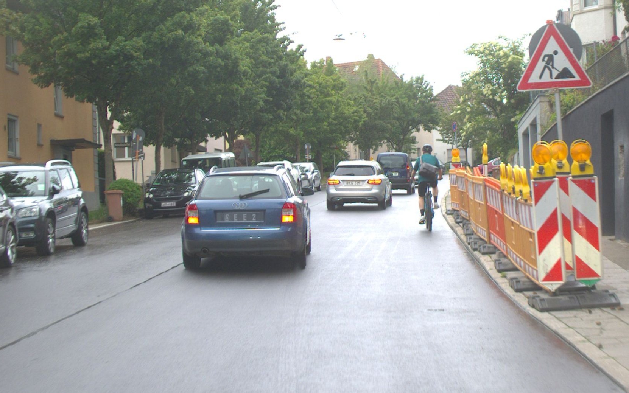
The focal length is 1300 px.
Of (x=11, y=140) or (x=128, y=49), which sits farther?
(x=11, y=140)

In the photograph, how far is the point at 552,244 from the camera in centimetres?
1288

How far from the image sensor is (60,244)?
73.9ft

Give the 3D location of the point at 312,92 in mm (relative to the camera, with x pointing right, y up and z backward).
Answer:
(-87, 5472, -68822)

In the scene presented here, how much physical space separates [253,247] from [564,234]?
5248 mm

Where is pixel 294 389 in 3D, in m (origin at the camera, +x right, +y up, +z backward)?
(-0.13, -1.27, -8.62)

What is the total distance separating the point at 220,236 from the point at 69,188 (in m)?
7.13

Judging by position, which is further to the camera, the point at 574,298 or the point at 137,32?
the point at 137,32

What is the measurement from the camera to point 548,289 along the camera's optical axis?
14.5m

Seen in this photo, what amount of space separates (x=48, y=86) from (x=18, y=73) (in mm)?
3241

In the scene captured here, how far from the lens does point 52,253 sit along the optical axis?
22.5 meters

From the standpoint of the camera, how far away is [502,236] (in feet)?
64.0

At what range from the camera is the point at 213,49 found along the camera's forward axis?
1606 inches

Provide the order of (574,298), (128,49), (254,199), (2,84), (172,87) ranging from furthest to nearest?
(172,87) → (2,84) → (128,49) → (254,199) → (574,298)

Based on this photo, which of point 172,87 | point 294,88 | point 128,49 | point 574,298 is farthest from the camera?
point 294,88

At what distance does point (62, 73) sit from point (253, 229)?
73.5 feet

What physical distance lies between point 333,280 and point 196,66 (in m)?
25.1

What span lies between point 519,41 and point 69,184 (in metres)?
27.0

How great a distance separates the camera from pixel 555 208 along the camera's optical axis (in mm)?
12854

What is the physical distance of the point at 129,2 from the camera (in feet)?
127

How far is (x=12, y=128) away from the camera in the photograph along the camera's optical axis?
4030 centimetres

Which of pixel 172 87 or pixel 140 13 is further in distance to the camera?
pixel 172 87

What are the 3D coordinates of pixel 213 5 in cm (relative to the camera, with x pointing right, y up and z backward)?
(-356, 667, -4554)
